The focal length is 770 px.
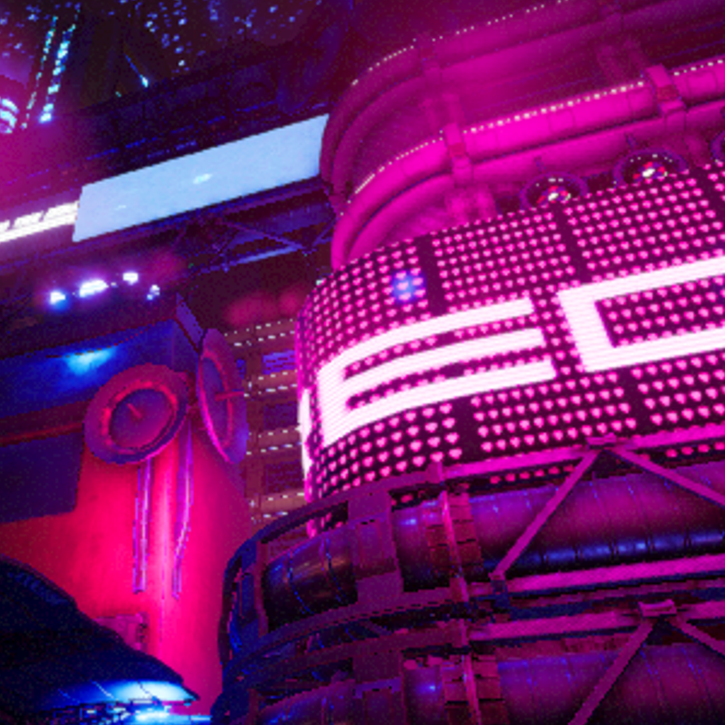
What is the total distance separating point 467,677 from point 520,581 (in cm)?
167

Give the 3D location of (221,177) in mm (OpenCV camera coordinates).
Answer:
(-6319, -8222, 33091)

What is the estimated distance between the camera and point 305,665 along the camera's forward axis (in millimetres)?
12358

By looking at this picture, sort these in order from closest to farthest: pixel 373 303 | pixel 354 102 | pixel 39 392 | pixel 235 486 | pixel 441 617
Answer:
pixel 441 617 < pixel 373 303 < pixel 354 102 < pixel 39 392 < pixel 235 486

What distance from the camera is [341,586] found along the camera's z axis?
13504 millimetres

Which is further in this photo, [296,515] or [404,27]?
[404,27]

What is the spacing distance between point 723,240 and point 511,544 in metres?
8.03

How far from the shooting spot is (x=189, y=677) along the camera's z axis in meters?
25.6

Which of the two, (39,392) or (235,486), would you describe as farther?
(235,486)

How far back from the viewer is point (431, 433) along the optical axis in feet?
51.4

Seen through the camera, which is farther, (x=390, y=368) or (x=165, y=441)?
(x=165, y=441)

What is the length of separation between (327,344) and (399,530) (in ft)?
20.1

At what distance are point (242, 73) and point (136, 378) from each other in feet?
51.5

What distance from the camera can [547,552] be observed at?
12851 mm

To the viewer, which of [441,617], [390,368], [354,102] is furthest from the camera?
[354,102]

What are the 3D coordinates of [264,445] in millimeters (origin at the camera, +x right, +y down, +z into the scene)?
(-6799, 5398, 51726)

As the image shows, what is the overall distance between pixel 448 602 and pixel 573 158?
1309 centimetres

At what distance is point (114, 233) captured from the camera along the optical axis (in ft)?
112

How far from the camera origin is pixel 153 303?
106ft

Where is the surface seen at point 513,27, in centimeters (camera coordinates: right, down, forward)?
(432, -1005, 2360)

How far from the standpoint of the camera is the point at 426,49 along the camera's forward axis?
2371 cm

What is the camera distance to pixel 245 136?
35.8 metres

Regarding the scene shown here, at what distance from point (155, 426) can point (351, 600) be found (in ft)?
50.0
